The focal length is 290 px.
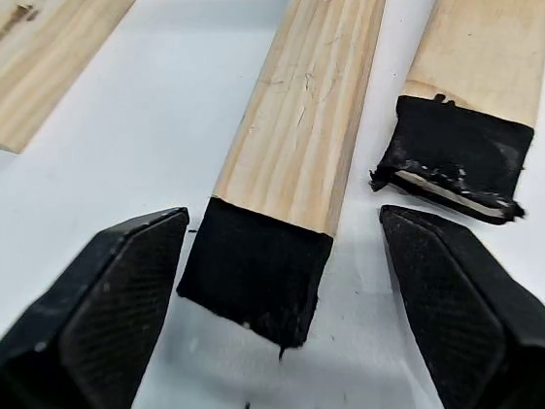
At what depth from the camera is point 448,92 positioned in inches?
3.85

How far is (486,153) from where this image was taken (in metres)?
0.087

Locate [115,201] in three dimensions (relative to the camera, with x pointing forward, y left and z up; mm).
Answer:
(129, 68, 1)

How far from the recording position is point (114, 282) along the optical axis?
0.063m

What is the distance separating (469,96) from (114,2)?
0.666ft

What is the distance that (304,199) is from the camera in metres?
0.091

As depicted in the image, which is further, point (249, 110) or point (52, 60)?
point (52, 60)

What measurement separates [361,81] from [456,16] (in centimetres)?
4.2

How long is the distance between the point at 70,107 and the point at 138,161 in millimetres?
66

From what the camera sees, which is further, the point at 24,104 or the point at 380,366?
the point at 24,104

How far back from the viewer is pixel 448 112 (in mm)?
95

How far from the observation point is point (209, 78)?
0.146 metres

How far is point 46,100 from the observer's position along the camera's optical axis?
163mm

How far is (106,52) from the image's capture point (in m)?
0.177

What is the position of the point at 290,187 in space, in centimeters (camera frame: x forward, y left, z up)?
(9.4, -0.6, 0.6)

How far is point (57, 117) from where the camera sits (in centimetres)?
16.3

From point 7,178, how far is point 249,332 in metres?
0.146

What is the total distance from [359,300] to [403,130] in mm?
58

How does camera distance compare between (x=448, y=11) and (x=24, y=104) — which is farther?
(x=24, y=104)

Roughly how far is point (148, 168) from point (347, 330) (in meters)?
0.104

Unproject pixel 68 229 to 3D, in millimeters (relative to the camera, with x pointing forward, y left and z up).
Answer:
(129, 87, -11)
